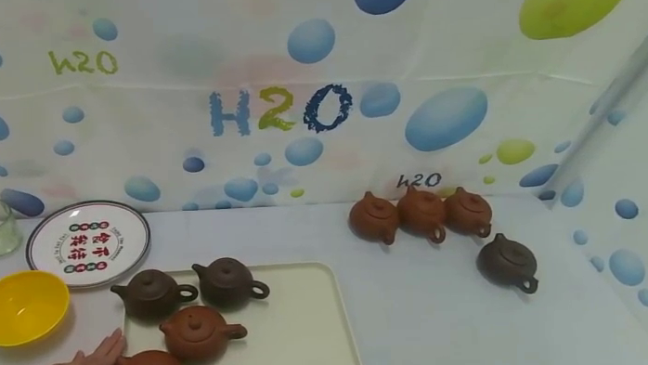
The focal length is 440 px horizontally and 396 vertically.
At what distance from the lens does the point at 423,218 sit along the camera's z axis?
745 millimetres

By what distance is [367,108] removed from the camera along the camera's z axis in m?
0.656

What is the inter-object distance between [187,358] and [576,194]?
684 mm

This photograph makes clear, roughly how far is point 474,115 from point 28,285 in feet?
2.239

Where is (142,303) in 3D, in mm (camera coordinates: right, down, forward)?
(-231, 171, 534)

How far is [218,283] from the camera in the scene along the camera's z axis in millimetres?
569

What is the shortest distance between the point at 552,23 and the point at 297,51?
321 mm

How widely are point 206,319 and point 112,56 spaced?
37.2cm

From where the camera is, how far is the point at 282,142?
2.183 ft

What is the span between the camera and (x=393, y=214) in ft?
2.399

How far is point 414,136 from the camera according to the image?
0.724 metres

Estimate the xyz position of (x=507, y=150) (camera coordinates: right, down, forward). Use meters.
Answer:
(0.295, -0.057, 0.788)

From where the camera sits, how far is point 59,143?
572mm

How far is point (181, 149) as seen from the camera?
0.630 meters

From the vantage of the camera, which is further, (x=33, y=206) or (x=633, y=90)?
(x=633, y=90)

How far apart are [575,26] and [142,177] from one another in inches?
24.63

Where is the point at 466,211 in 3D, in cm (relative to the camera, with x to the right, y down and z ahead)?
(22.9, 5.5, 77.3)

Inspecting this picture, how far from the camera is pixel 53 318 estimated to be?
496 mm

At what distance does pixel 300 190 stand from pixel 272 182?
2.11 inches
